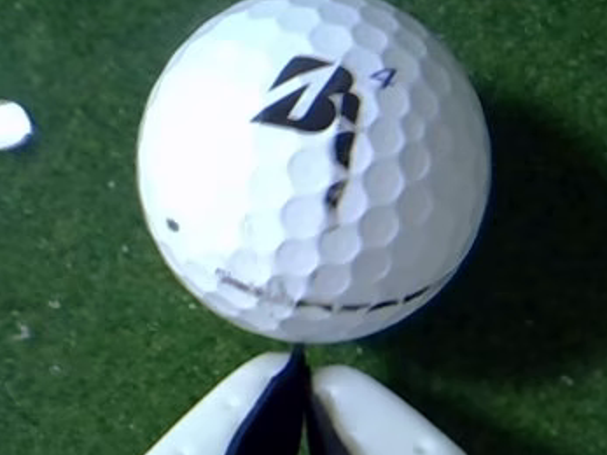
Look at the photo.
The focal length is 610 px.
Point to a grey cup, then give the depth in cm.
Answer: not in this picture
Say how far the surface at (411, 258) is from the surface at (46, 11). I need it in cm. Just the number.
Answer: 10.2
